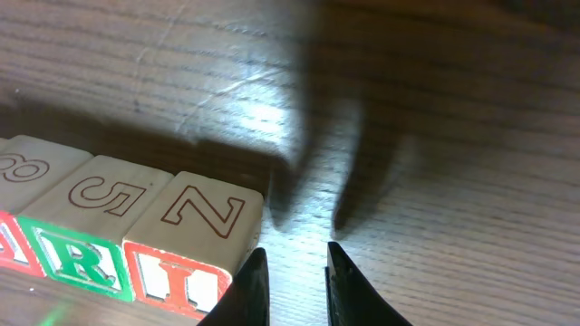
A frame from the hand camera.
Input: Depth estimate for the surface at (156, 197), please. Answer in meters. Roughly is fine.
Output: It's about 0.09 m away.
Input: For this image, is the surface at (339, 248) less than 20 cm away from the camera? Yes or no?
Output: Yes
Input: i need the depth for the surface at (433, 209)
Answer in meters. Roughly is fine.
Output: About 0.09 m from the camera.
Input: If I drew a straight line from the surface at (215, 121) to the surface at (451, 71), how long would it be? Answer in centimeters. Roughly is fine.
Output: Roughly 6 cm.
